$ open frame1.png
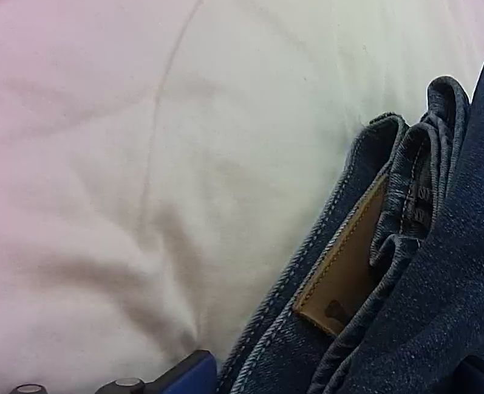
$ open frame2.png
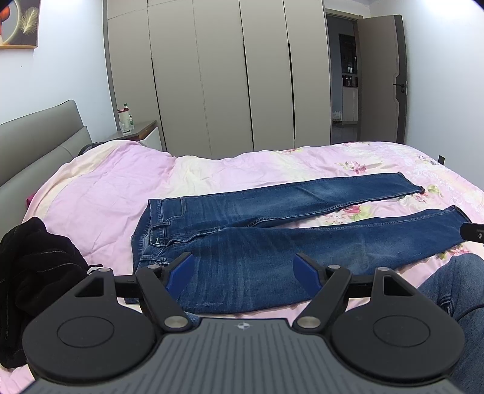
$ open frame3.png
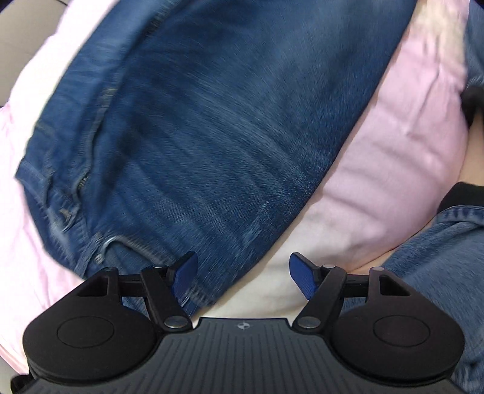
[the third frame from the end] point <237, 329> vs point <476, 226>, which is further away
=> point <237, 329>
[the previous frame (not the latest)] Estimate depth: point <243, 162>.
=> 100.8 centimetres
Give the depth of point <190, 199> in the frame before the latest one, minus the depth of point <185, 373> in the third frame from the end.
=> 62.2 centimetres
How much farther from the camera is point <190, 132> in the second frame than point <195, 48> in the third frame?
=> 182.6 centimetres
